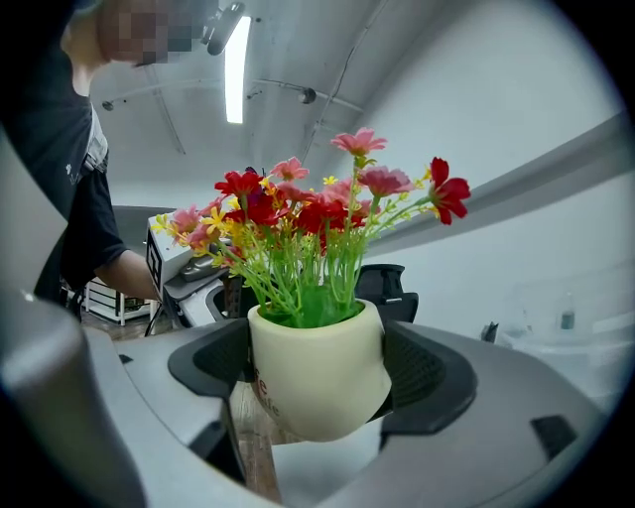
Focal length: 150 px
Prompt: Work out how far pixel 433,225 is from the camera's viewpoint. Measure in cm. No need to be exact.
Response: 87

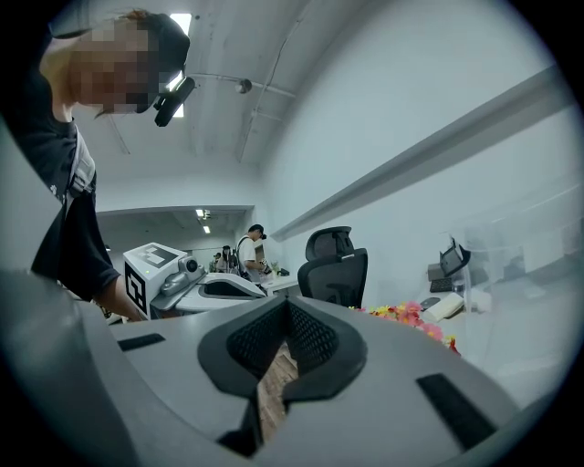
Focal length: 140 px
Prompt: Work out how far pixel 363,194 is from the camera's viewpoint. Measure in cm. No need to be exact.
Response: 104

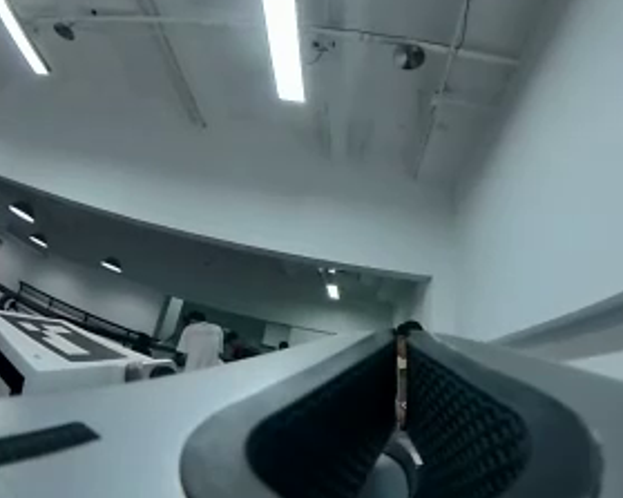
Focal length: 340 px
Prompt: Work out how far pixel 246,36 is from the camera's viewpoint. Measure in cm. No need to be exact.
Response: 248

